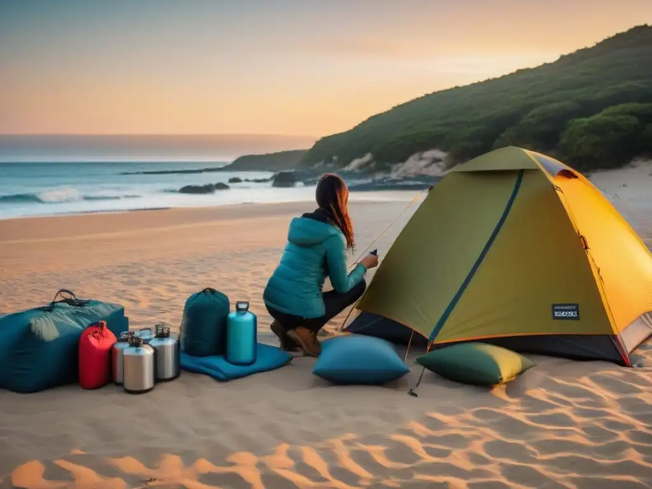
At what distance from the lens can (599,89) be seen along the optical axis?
171 feet

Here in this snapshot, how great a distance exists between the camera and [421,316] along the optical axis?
4.93 meters

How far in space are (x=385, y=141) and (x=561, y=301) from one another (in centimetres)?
5566

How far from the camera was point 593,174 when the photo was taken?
3266cm

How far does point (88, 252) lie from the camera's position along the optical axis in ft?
36.6

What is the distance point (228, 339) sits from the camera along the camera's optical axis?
15.0ft

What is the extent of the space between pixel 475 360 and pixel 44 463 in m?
2.82

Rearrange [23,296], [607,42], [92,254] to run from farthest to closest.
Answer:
1. [607,42]
2. [92,254]
3. [23,296]

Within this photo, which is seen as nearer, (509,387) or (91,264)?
(509,387)

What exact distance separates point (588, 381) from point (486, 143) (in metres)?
46.4

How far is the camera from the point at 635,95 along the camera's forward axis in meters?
45.1

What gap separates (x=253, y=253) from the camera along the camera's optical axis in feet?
35.0

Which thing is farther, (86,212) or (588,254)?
(86,212)

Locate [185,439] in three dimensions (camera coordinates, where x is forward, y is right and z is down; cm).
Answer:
(350, -83, 116)

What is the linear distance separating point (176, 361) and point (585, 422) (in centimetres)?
283

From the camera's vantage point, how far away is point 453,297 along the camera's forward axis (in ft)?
15.9

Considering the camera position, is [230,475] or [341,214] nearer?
[230,475]

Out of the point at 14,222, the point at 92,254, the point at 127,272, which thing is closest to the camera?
the point at 127,272

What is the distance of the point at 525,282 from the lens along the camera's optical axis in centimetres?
482

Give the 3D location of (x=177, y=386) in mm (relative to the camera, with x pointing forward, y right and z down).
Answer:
(4285, -1080, 1029)

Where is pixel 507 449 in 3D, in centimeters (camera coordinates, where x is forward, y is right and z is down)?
(338, 104, 118)

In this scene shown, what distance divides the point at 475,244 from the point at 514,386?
4.17 feet

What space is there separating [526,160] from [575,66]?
71.5 metres
